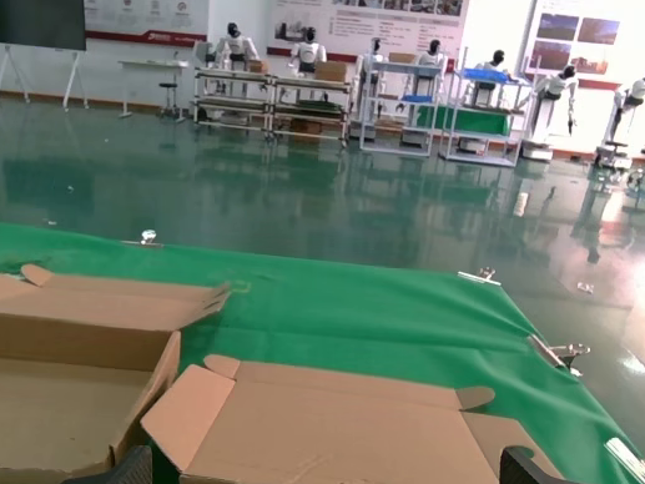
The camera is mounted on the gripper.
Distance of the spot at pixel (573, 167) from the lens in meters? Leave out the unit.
7.02
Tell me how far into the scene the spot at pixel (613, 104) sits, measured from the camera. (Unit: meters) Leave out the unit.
6.59
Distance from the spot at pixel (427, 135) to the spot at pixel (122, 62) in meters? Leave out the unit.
4.32
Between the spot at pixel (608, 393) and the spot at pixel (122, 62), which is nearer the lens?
spot at pixel (608, 393)
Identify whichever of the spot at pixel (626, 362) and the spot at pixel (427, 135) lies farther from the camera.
spot at pixel (427, 135)
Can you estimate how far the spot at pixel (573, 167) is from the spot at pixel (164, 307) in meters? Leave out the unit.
7.48
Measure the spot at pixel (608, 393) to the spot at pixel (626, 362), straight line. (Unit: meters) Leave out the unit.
0.38
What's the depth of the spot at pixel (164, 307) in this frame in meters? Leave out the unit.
0.63
